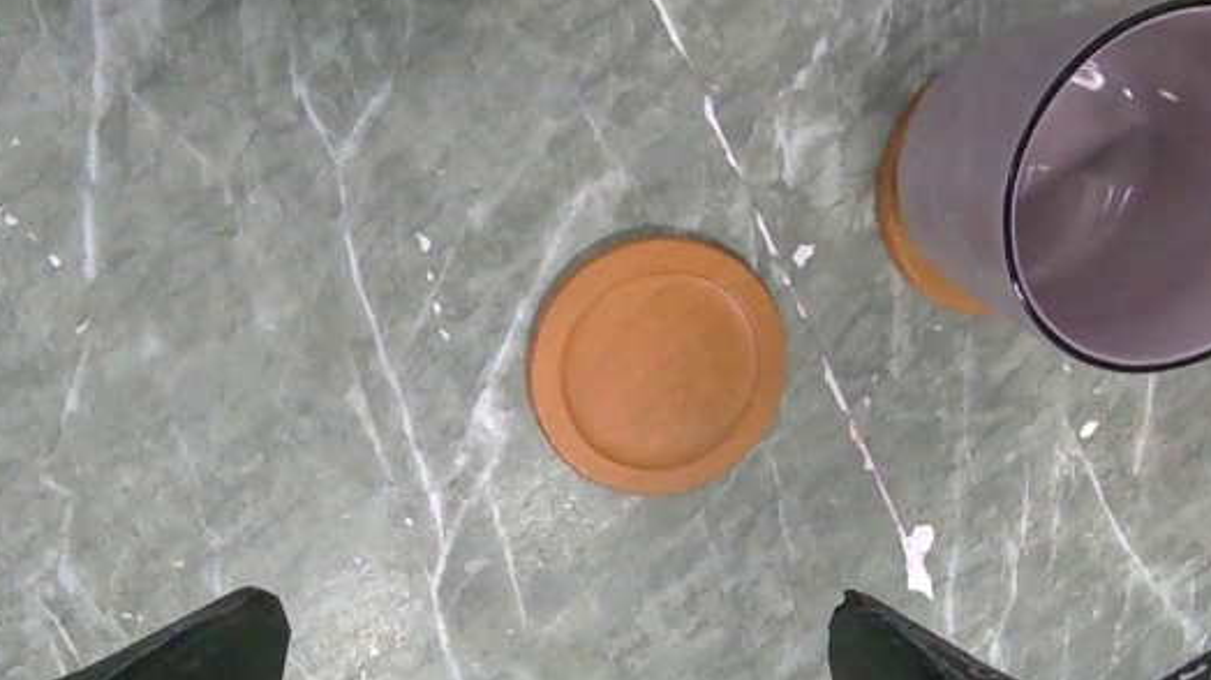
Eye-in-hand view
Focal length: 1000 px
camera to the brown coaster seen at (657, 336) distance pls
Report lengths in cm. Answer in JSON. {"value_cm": 33.8}
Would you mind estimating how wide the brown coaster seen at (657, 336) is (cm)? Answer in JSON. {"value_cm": 9.0}
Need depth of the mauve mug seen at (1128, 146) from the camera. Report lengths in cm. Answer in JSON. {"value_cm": 31.8}
